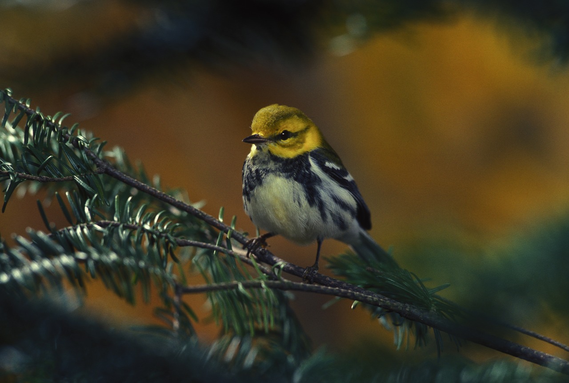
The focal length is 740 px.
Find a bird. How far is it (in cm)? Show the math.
Pixel: (302, 187)
Edges: (254, 117), (368, 262)
Apparent size = sqrt((368 - 254)**2 + (262 - 117)**2) = 184 px
Real size ~ 5.3 cm
Depth = focal length * real size / apparent size = 740 * 5.3 / 184 = 21.3 cm
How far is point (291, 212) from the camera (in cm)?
20.5
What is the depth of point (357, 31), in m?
0.234
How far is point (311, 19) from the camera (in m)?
0.239
